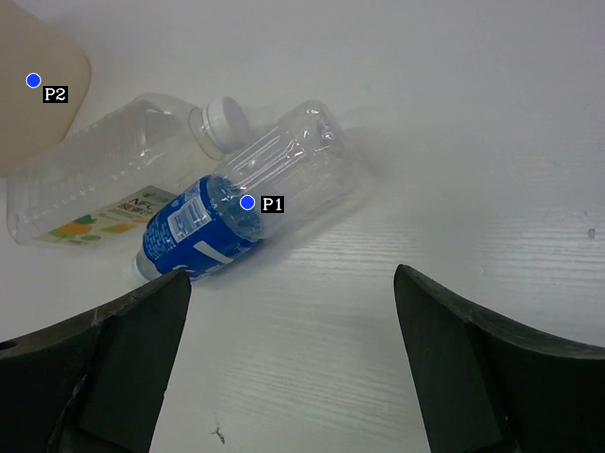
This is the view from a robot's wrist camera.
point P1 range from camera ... 25.6 cm.
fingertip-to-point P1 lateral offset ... Left 3.3 cm.
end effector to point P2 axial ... 28.7 cm.
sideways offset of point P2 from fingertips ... Left 27.6 cm.
